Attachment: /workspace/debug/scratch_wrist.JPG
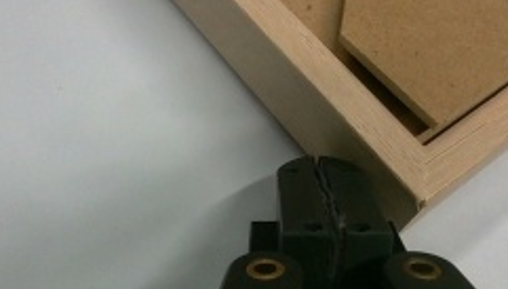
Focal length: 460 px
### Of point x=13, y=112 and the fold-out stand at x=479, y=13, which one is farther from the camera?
point x=13, y=112

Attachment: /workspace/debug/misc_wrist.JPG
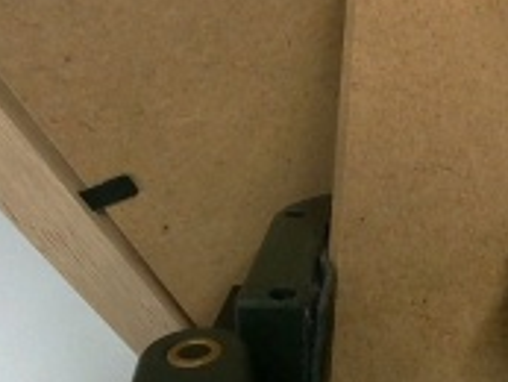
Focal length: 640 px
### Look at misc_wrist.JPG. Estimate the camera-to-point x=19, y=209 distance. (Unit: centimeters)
10.9 centimeters

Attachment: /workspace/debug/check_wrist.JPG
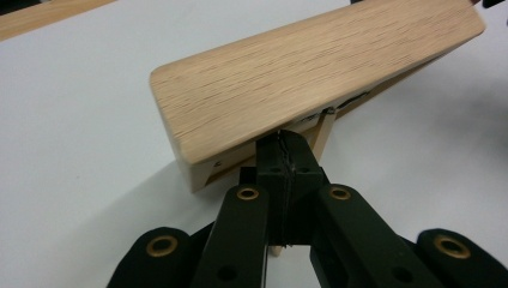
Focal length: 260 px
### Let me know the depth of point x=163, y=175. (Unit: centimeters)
18.3 centimeters

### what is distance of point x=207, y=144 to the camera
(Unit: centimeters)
8.2 centimeters

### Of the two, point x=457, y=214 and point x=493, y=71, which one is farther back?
point x=493, y=71

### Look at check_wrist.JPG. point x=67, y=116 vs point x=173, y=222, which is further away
point x=67, y=116

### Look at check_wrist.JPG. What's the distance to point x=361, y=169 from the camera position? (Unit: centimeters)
18.9 centimeters

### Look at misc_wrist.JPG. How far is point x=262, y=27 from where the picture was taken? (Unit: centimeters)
10.5 centimeters

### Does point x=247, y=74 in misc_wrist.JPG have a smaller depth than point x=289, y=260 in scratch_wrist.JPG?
nope

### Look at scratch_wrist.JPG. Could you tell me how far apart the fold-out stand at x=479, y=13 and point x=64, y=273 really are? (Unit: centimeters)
10.9 centimeters

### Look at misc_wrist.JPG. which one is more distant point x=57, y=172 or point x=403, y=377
point x=57, y=172

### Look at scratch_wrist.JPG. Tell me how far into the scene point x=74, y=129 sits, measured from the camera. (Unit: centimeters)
12.3 centimeters

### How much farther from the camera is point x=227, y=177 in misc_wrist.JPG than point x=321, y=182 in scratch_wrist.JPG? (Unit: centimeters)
3.2 centimeters

